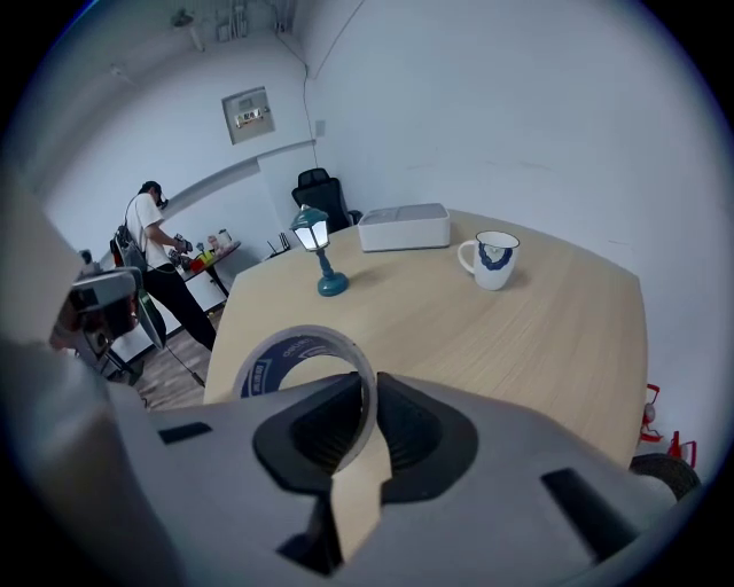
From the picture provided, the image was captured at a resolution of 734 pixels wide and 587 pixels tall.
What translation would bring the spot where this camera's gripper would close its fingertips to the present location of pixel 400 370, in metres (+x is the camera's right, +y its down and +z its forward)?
(0.049, 0.057, 0.108)

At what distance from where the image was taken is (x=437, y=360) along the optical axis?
0.21 metres

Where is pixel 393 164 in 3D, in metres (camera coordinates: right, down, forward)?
(0.151, -0.746, 0.908)

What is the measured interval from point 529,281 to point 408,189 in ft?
2.81

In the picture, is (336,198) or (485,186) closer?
(485,186)

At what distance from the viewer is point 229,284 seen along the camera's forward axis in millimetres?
1820

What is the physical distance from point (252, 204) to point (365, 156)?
134.3cm

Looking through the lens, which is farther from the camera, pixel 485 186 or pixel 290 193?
pixel 290 193

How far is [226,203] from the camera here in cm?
145.2

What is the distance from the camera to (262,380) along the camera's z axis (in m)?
0.10

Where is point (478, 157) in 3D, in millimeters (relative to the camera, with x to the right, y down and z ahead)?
(412, -491, 492)

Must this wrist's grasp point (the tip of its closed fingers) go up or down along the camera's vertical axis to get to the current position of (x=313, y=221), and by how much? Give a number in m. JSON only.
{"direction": "up", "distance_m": 0.171}

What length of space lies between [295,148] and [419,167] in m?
1.51

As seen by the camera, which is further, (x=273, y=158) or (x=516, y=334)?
(x=273, y=158)

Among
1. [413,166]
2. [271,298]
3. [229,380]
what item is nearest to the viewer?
[229,380]

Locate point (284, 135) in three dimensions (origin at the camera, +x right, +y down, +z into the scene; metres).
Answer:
(-0.862, -1.568, 1.330)

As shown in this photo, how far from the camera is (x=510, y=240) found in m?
0.26

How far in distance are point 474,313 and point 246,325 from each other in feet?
1.58

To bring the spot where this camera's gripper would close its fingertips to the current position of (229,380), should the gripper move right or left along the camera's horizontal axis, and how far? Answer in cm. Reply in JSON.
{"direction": "left", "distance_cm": 24.4}

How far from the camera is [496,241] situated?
28.2 cm

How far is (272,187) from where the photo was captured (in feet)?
5.17

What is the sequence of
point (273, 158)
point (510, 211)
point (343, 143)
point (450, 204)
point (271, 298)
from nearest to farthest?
point (271, 298), point (510, 211), point (450, 204), point (343, 143), point (273, 158)

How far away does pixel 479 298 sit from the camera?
0.28 meters

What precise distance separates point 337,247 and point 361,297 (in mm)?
322

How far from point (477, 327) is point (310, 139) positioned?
2184 millimetres

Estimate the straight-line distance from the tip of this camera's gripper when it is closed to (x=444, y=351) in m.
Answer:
0.17

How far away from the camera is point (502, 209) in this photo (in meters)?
0.52
